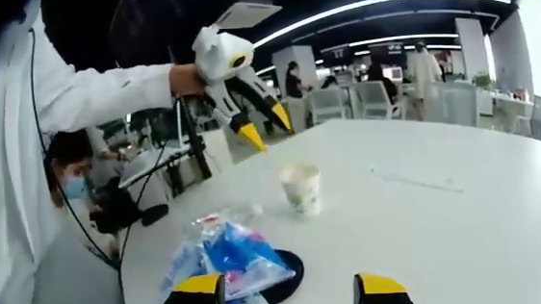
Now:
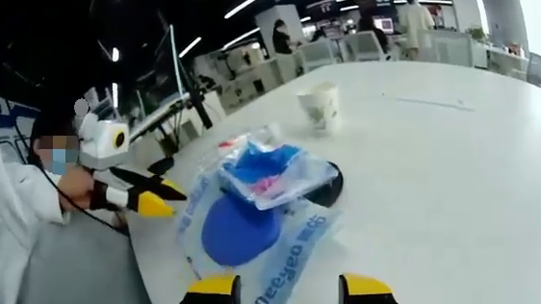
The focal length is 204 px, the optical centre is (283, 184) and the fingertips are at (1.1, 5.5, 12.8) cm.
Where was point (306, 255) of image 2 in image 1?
out of view
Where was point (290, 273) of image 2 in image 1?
out of view
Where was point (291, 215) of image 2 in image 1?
out of view
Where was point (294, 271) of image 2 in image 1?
out of view
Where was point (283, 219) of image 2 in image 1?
out of view
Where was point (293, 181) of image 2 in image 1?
[251, 281]
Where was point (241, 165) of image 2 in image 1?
[217, 246]
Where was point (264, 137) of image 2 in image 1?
[244, 214]
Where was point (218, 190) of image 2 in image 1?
[196, 265]
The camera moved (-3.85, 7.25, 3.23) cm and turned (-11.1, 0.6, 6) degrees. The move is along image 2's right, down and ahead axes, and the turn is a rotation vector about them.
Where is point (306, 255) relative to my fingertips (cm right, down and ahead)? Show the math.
In image 1: out of view, so can't triangulate
Depth ≈ 13.7 cm
Right of the camera ≈ 1.6 cm
Down from the camera ≈ 5.0 cm
From the fingertips = (right, down, depth) - fingertips = (1.6, 5.0, 13.7) - (1.1, 5.5, 12.8) = (0.5, -0.5, 0.9) cm
Between the fingers? maybe
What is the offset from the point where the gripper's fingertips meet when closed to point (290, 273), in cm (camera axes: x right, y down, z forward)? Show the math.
In image 1: out of view, so can't triangulate
Depth ≈ 13.4 cm
Right of the camera ≈ 0.5 cm
Down from the camera ≈ 6.3 cm
From the fingertips = (right, down, depth) - fingertips = (0.5, 6.3, 13.4) - (1.1, 5.5, 12.8) = (-0.6, 0.8, 0.6) cm
Between the fingers? maybe
